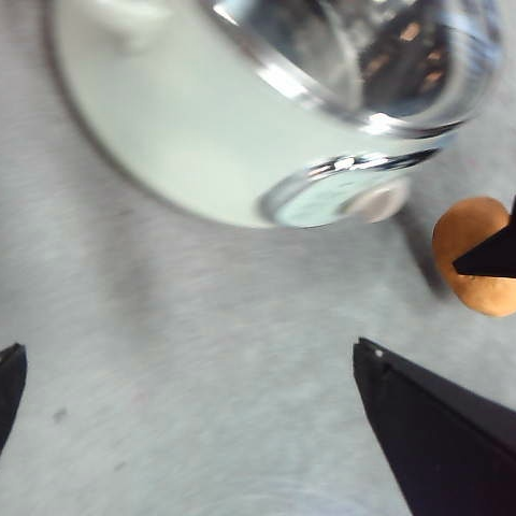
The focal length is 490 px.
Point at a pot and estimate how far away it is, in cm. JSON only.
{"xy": [194, 130], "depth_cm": 23.5}
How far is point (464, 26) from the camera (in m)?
0.304
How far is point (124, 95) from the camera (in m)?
0.246
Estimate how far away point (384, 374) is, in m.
0.115
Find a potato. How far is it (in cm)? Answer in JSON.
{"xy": [462, 228], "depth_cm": 35.5}
